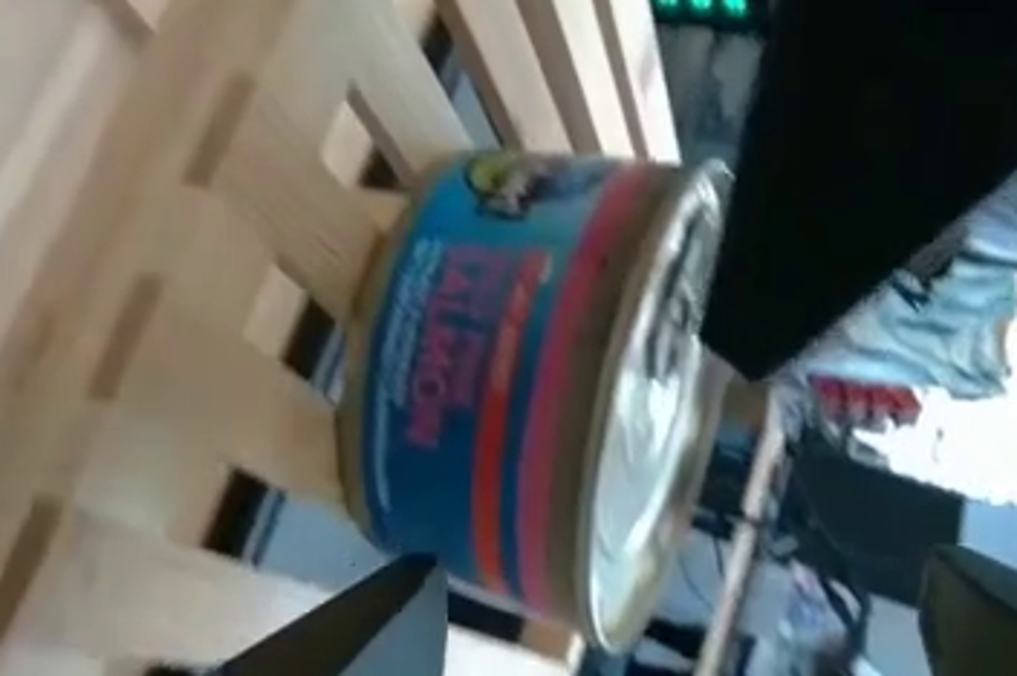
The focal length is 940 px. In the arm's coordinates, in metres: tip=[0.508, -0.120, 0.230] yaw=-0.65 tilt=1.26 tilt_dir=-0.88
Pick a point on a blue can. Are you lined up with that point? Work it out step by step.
Blue can: pixel (515, 379)
Going straight down, the gripper lands at: (221, 495)
Error right in the picture ≈ 0.028 m
Error up in the picture ≈ 0.008 m
Picture right, in the arm's axes = (cos(yaw), sin(yaw)) = (cos(-0.65), sin(-0.65)) = (0.796, -0.605)
Picture up, in the arm's axes = (-sin(yaw), cos(yaw)) = (0.605, 0.796)
Move = error right * picture right + error up * picture up = 0.028 * (0.796, -0.605) + 0.008 * (0.605, 0.796) = (0.027, -0.011) m
New position = tip + move = (0.508, -0.120) + (0.027, -0.011) = (0.535, -0.131) m
Length of the move = sqrt(0.027^2 + (-0.011)^2) = 0.029 m
Lined up (within 0.02 m)? 0.029 >= 0.02, so no
